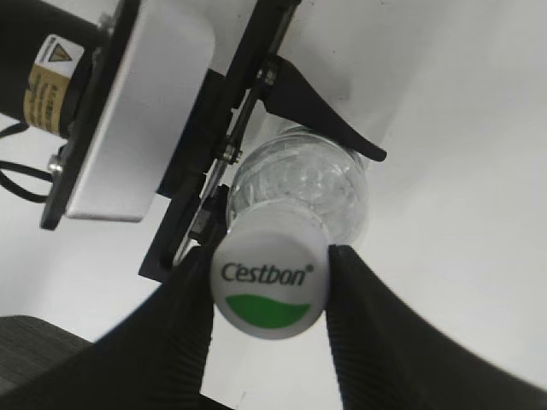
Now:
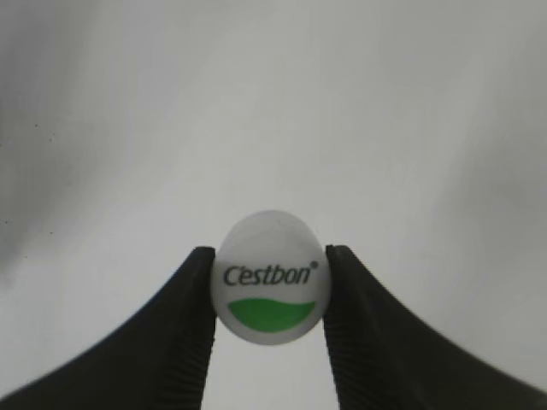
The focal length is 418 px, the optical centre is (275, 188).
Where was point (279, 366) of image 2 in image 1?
out of view
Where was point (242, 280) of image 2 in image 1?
moved
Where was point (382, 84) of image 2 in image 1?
out of view
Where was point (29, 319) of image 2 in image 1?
[404, 270]
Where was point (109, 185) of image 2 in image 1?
[521, 154]
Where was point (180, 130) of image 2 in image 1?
out of view
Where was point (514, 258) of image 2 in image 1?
out of view
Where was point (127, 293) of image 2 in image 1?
[515, 256]
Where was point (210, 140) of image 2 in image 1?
out of view
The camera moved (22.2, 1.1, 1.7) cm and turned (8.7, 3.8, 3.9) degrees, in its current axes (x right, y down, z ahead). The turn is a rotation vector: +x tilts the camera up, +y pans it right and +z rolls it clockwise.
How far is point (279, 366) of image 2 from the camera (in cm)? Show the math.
In image 1: out of view, so can't triangulate
Estimated depth: about 24.1 cm
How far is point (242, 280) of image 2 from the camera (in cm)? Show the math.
In image 1: it moved, so can't triangulate
Estimated depth: about 10.1 cm
